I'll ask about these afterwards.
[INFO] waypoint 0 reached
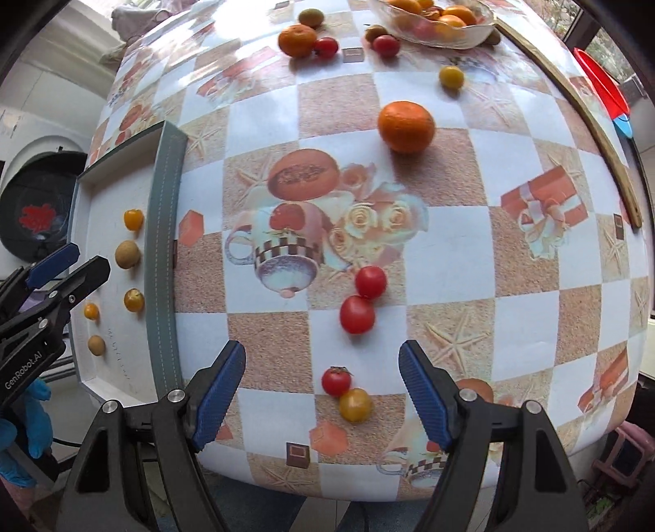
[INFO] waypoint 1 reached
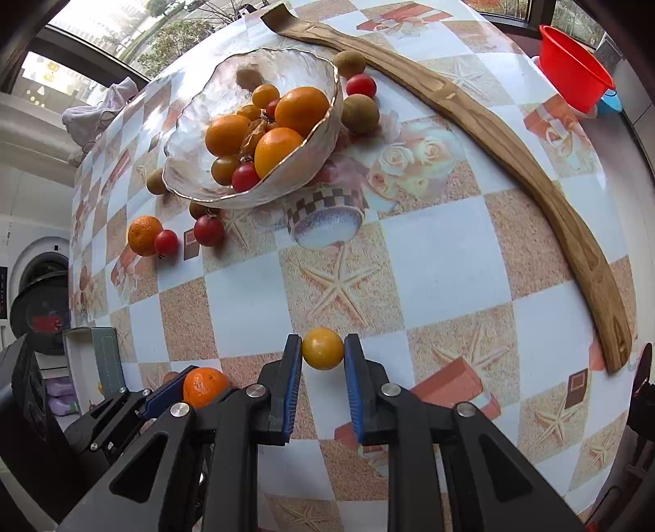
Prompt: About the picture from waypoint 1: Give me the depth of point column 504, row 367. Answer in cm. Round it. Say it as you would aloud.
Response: Eleven centimetres

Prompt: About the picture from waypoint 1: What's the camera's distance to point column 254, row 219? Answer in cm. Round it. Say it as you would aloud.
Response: Seventeen centimetres

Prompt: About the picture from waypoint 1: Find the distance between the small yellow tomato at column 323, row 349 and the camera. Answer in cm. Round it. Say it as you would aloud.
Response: Eleven centimetres

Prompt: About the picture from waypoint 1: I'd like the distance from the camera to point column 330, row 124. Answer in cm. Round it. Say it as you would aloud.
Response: Eleven centimetres

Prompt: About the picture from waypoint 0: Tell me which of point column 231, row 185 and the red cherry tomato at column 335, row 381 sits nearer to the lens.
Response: The red cherry tomato at column 335, row 381

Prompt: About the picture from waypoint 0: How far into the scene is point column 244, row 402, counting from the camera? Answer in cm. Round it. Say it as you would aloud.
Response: Eighteen centimetres

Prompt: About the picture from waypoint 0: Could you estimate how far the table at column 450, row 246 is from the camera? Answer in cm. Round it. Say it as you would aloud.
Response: Fifteen centimetres

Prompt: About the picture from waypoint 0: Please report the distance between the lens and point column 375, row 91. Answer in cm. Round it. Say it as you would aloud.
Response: Sixteen centimetres

